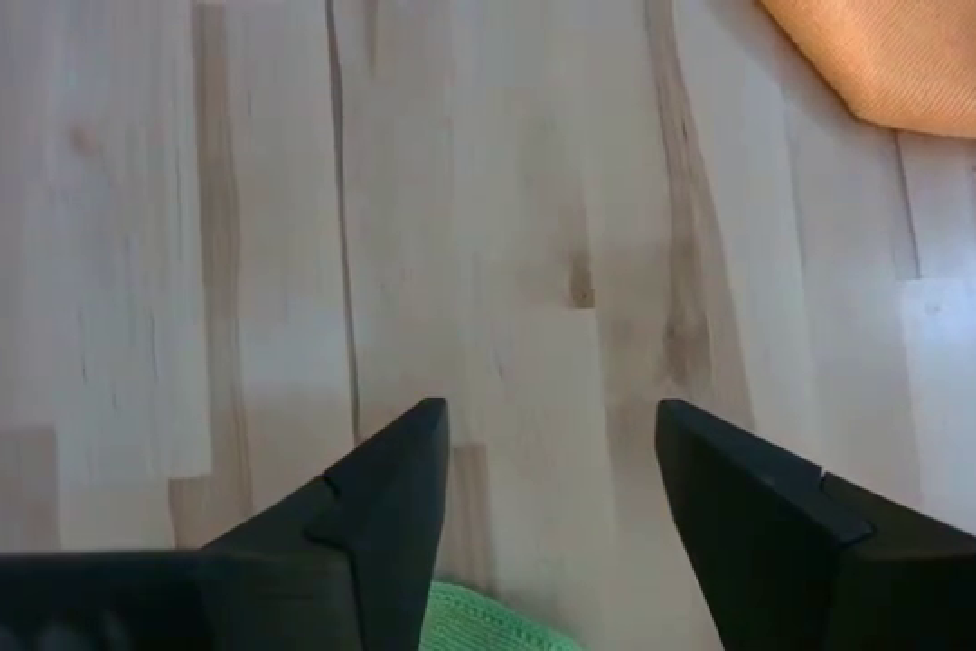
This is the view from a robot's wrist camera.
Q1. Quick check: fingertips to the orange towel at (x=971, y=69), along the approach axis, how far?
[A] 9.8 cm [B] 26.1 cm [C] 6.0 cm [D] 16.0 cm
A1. [D]

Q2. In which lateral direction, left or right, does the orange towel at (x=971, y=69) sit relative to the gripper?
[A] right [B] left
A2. [A]

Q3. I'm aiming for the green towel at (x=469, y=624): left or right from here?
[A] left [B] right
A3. [A]

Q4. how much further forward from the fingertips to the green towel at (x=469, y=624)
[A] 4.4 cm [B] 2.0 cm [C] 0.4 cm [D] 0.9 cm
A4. [A]

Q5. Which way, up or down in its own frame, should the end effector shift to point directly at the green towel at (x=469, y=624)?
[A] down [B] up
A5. [A]

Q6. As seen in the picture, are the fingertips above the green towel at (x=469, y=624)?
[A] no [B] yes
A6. [B]

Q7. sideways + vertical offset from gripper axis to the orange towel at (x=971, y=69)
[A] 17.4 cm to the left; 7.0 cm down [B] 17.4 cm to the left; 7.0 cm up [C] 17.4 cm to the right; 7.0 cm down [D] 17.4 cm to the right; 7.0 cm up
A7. [D]

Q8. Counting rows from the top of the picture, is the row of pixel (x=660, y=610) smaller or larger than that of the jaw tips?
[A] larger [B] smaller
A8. [A]

